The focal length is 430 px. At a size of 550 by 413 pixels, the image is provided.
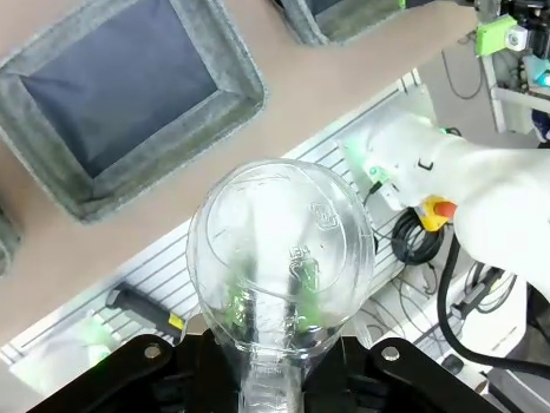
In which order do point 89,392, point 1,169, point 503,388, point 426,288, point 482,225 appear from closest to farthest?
point 89,392 → point 1,169 → point 482,225 → point 426,288 → point 503,388

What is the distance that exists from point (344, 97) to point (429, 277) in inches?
23.16

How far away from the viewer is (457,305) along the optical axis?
991mm

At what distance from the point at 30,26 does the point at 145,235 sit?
1.075ft

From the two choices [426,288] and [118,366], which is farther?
[426,288]

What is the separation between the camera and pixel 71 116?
1.587ft

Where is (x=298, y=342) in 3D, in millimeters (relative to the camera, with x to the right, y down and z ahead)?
(6, 32, 98)

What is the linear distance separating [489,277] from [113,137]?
3.145ft

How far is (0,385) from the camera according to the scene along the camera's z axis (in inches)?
59.95

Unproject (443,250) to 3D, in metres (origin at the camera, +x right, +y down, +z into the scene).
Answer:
(0.432, 0.116, 1.043)

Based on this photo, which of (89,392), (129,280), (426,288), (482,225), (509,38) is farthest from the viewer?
(426,288)

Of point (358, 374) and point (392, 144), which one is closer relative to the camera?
point (358, 374)

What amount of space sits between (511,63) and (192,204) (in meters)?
2.046

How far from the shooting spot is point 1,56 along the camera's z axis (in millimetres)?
422

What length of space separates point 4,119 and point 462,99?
194.7cm

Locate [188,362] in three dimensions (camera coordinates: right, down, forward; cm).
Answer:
(-2.2, 4.0, 10.3)

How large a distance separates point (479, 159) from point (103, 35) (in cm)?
58.3

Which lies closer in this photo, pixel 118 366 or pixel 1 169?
pixel 118 366

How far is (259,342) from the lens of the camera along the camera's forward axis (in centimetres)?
9.7

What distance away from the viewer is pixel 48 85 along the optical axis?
1.495ft

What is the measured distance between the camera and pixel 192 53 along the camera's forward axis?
514mm

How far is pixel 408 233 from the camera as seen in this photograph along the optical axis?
977 millimetres

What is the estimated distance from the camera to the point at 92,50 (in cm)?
46.3
